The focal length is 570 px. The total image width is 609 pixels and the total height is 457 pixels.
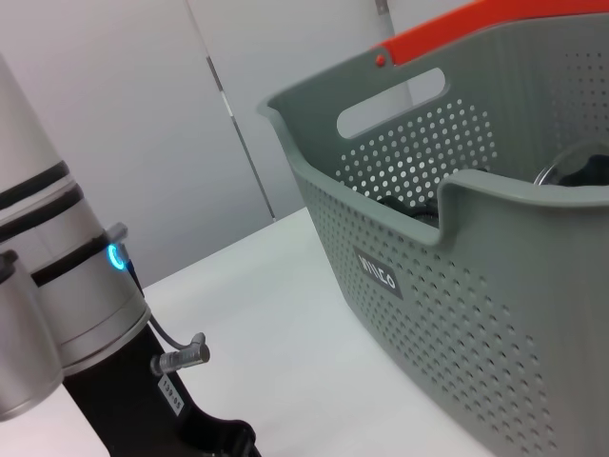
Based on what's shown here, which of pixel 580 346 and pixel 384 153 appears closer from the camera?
pixel 580 346

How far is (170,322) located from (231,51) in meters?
0.35

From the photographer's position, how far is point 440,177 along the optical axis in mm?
536

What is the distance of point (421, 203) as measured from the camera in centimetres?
53.8

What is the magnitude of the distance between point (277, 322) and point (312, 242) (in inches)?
5.57

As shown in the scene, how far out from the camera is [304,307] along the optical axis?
532 millimetres

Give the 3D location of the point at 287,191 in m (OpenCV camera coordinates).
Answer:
(-0.032, -0.058, 0.826)

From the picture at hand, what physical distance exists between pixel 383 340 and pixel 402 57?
23.6 centimetres

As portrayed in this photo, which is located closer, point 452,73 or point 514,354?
point 514,354

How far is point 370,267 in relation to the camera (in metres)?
0.35

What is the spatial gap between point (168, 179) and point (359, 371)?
1.444 ft

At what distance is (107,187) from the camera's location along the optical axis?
74.8 cm

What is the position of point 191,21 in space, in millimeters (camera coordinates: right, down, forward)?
(-143, -255, 702)

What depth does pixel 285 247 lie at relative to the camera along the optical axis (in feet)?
2.16

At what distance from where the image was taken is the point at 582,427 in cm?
22.7

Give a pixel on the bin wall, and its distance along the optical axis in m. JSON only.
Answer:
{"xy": [458, 286], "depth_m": 0.260}

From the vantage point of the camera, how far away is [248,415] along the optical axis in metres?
0.43
